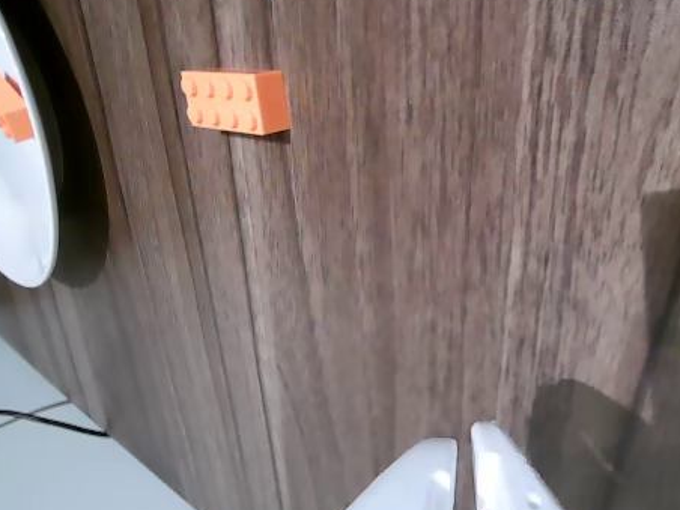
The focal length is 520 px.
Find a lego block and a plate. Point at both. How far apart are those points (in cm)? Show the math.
Lego block: at (236, 100), depth ≈ 15.2 cm
Plate: at (8, 181), depth ≈ 31.5 cm
Offset across the image ≈ 19.1 cm
Depth offset = 31.5 − 15.2 = 16.3 cm
Straight-line distance = √(offset across the image² + depth offset²) = √(19.1² + 16.3²) = 25.1 cm
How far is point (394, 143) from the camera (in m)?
0.137
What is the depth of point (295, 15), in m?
0.142
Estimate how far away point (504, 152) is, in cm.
11.9
